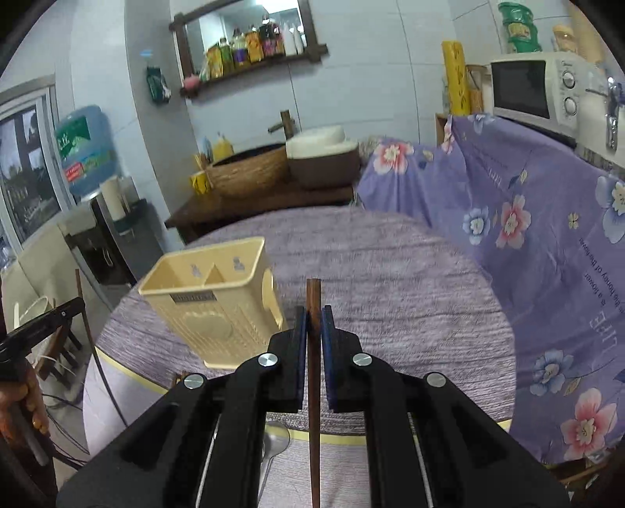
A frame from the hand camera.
Prompt: Tell me how much more distant pixel (174, 183) is than pixel (119, 257). [m]
Response: roughly 0.187 m

Prompt: Estimate the camera's range to pixel (482, 206). [m]
Response: roughly 0.682 m

Prompt: Does pixel (183, 84) lie farther from the camera than pixel (353, 399)? Write 1 for yes and 0 for no.
Response: 1

